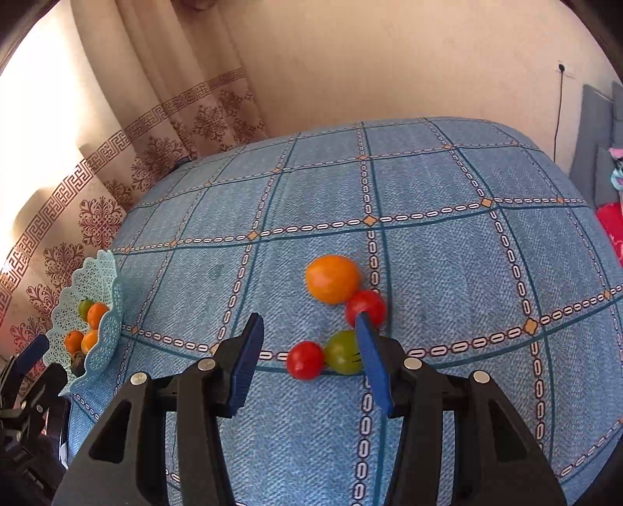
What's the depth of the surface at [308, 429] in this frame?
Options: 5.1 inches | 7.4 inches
5.1 inches
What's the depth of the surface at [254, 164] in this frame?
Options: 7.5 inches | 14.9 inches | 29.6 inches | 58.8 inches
14.9 inches
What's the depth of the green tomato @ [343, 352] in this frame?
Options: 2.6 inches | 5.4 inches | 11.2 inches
5.4 inches
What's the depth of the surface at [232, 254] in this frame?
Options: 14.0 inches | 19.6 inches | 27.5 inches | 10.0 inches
10.0 inches
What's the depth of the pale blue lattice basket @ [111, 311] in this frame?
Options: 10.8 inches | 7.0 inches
7.0 inches
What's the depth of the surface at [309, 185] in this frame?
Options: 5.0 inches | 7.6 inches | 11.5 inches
11.5 inches
